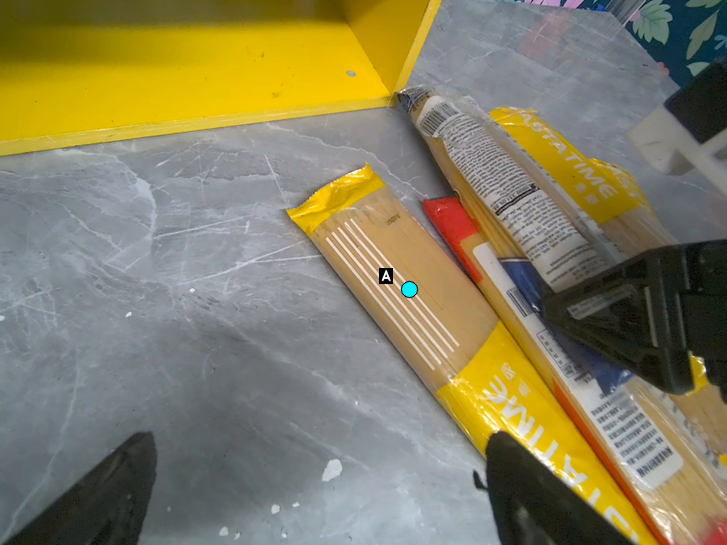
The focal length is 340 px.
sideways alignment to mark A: Right: 61 mm
